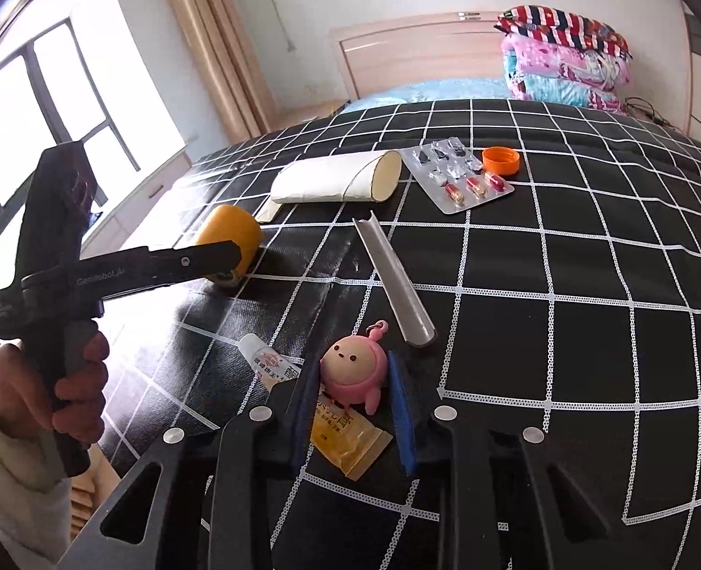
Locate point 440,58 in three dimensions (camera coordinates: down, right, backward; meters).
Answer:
(-1.349, 0.519, -1.283)

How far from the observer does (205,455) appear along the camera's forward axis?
0.199 ft

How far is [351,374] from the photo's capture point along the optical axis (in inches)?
4.29

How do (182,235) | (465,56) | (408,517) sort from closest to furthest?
(408,517)
(182,235)
(465,56)

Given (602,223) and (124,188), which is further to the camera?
(124,188)

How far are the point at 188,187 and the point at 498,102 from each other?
478mm

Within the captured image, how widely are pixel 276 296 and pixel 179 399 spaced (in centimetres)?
9.5

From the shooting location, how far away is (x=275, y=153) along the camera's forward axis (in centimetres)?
35.4

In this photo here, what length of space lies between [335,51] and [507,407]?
2.077 m

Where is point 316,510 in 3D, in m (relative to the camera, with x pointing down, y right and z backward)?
(0.094, -0.015, -0.094)

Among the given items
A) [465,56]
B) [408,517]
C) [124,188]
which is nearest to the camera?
[408,517]

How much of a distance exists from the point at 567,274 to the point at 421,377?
9.6 cm

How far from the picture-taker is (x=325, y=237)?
202 millimetres

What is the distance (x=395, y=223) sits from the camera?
19.0cm

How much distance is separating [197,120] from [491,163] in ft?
5.926

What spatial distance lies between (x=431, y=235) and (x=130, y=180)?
7.138 ft

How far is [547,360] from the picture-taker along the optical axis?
103mm

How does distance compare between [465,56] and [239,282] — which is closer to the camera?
[239,282]

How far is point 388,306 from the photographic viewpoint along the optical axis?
150 millimetres

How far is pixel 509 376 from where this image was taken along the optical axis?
107mm

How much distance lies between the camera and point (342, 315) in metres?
0.156

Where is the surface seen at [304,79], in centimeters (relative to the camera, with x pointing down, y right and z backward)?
(-148.5, -34.0, -171.0)

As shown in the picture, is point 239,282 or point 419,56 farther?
point 419,56
